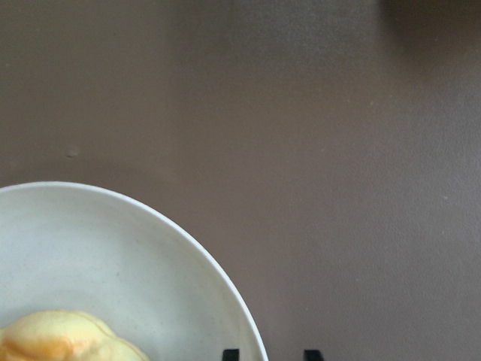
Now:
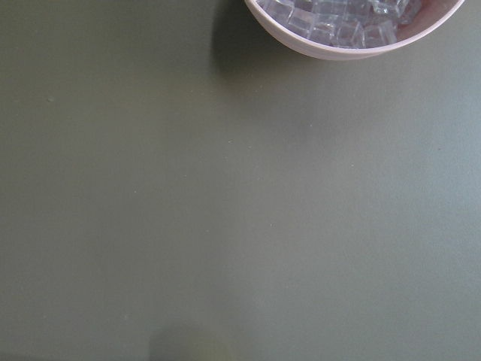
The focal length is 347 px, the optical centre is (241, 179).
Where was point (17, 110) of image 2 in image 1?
[10, 183]
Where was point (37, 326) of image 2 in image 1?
out of view
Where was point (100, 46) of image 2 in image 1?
[151, 40]
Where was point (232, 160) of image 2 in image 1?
[456, 242]
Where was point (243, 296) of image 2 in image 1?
out of view
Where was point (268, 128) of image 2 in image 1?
out of view
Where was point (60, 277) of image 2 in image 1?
out of view
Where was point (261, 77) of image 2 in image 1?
out of view
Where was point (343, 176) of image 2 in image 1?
out of view
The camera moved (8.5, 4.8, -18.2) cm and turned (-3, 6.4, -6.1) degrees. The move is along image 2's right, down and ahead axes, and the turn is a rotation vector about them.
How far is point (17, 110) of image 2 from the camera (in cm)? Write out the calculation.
In image 1: (10, 183)
Lens distortion: small
With the camera's turn undone = (10, 183) rotated by (3, -6.4, 6.1) degrees = (-49, 135)
Shift in x = -49 - 17 = -66 px
Pixels from centre = -49 - 241 = -290 px
Depth = (focal length × move right - pixels from centre × move ahead) / shift = (347 × 8.5 - (-290) × (-18.2)) / (-66) = (2949.5 - 5278) / (-66) = -2328.5 / (-66) = 35.3 cm
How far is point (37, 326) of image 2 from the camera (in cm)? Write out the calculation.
In image 1: out of view, so can't triangulate
Depth ≈ 35.3 cm
